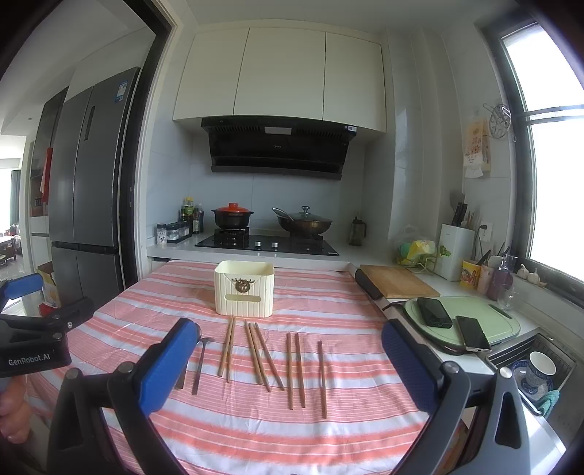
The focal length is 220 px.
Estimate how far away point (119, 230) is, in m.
0.91
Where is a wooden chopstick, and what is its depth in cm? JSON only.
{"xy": [262, 342], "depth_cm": 49.0}
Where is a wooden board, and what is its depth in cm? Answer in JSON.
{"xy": [396, 282], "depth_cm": 72.8}
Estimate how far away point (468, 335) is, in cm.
36.8
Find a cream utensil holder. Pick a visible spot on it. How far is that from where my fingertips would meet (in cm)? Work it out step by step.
Where the fingertips would meet: at (290, 314), depth ≈ 12.9 cm
Cream utensil holder: at (244, 286), depth ≈ 57.6 cm
Forward = object depth - fingertip depth = 57.6 - 12.9 = 44.7 cm
Right of the fingertips ≈ -11.6 cm
Down from the fingertips ≈ 5.2 cm
Distance = sqrt(forward^2 + right^2 + down^2) = sqrt(44.7^2 + (-11.6)^2 + 5.2^2) = 46.5 cm
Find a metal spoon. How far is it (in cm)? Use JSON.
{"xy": [205, 340], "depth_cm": 46.5}
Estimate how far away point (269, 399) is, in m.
0.33
